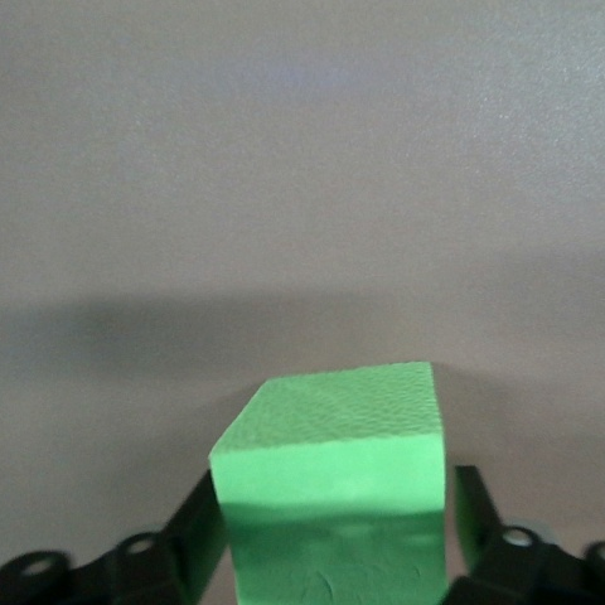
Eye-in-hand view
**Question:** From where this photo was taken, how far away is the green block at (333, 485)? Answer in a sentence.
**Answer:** The estimated depth of the green block at (333, 485) from the camera is 12.0 centimetres.

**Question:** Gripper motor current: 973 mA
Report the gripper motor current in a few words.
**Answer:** 973 mA

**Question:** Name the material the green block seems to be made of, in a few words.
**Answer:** Soft foam, it seems

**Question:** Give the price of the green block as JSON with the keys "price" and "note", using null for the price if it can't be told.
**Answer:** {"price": null, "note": "The price can't be told from the photo."}

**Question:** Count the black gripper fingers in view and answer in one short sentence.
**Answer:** There are two black gripper fingers in view.

